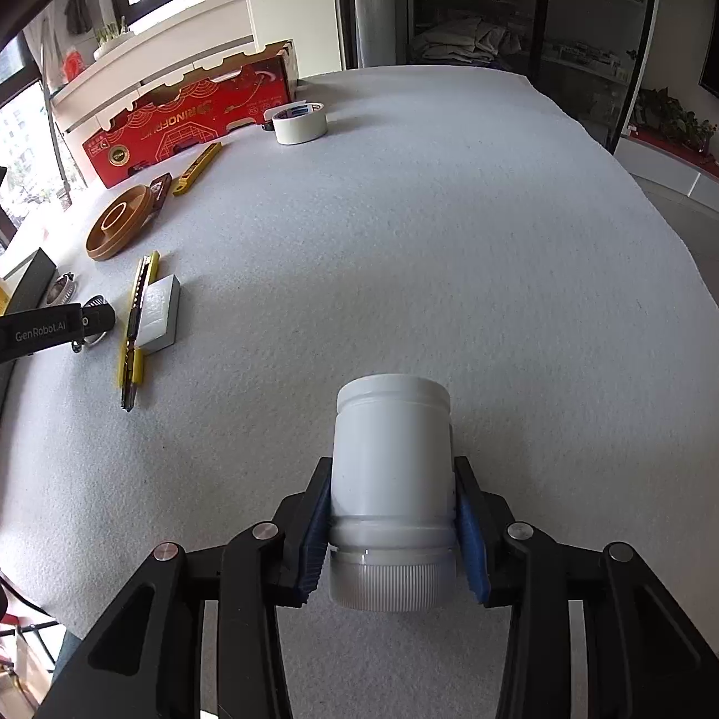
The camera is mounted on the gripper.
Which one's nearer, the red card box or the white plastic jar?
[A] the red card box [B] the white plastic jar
B
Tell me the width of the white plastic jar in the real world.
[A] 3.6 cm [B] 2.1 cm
A
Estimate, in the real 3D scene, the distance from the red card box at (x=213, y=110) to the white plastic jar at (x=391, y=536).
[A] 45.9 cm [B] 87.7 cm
A
